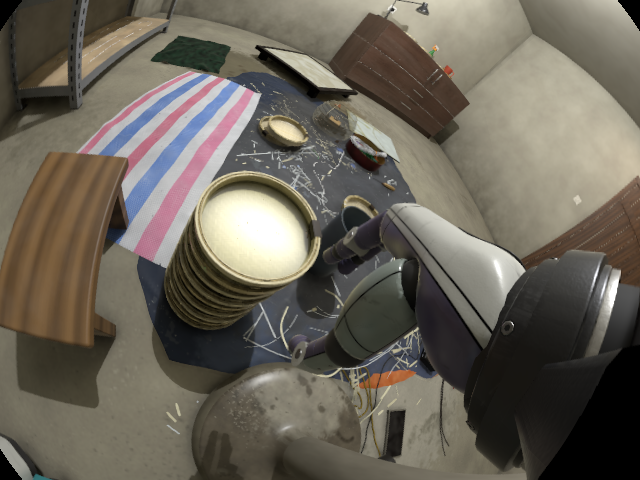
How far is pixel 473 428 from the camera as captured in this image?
0.119ft

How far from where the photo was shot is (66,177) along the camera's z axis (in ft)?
0.671

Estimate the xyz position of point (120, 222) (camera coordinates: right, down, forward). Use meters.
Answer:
(-0.425, -0.037, 0.361)

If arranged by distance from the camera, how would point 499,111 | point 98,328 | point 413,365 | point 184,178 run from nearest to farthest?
point 98,328 < point 184,178 < point 413,365 < point 499,111

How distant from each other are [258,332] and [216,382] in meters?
0.146

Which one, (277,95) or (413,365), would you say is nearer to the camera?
(413,365)

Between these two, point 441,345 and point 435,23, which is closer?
point 441,345

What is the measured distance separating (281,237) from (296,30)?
2424 millimetres

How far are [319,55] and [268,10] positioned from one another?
2.487ft

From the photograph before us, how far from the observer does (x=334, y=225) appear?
512 millimetres

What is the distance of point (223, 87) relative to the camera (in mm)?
824

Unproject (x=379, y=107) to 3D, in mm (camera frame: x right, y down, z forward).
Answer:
(604, -1344, 2019)

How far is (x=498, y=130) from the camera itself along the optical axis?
212.1 centimetres

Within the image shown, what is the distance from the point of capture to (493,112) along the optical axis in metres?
2.143

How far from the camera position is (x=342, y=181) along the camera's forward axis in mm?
918

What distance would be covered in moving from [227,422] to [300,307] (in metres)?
0.322

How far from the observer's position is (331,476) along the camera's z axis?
0.180 meters

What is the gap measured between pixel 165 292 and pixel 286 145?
67.2 centimetres

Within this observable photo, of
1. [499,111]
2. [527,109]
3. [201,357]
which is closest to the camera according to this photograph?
[201,357]

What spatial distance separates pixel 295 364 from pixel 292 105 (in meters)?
1.208

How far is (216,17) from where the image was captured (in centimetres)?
126.9

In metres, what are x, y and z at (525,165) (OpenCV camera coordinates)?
(2.436, -0.883, 1.858)

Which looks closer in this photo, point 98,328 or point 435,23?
point 98,328
